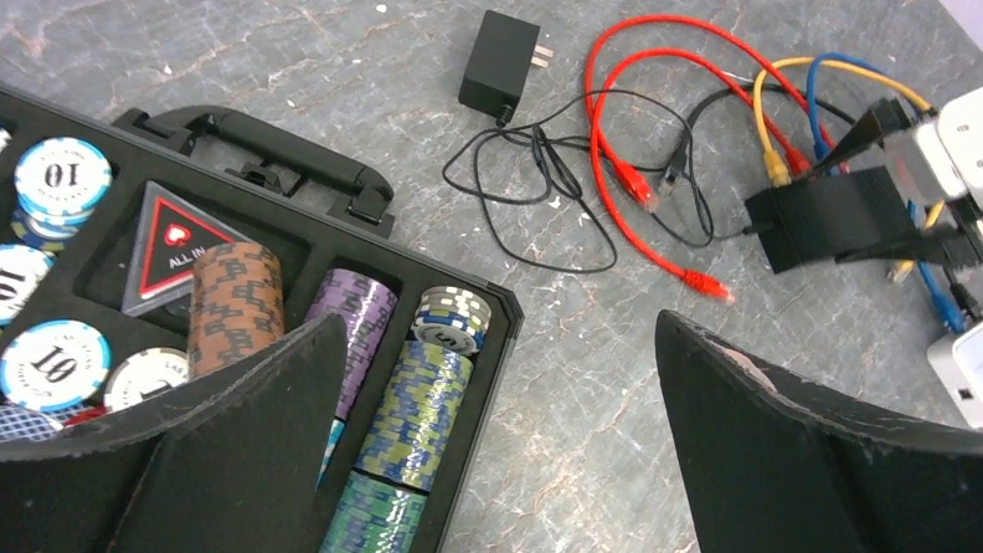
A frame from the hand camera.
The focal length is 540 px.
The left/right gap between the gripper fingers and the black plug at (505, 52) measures 0.004 m to the right.
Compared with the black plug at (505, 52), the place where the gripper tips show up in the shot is lower.
